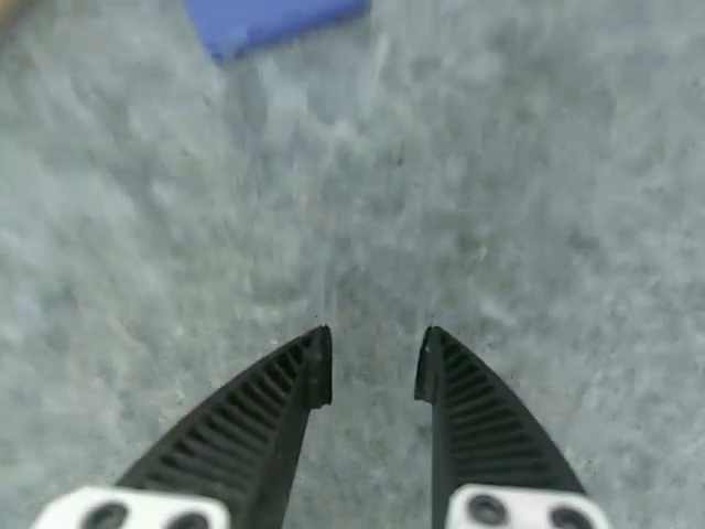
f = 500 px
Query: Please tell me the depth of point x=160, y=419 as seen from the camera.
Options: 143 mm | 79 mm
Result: 143 mm
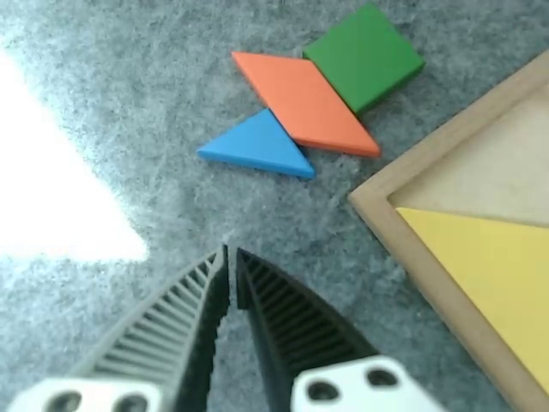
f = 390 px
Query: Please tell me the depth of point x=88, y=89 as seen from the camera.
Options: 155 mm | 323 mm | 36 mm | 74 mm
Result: 155 mm
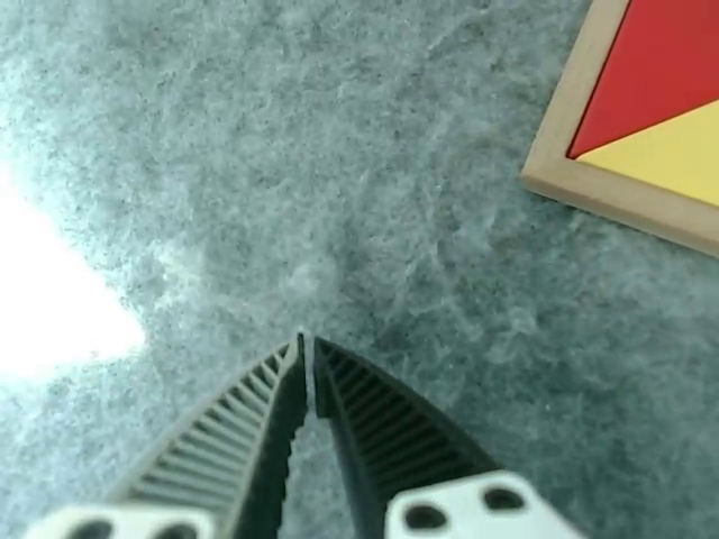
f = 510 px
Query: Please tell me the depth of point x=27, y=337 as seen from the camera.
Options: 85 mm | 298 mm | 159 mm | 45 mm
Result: 159 mm
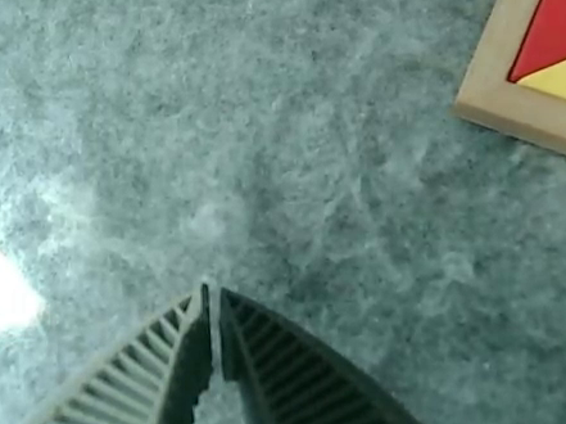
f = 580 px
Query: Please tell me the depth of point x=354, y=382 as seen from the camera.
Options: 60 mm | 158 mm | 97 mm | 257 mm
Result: 97 mm
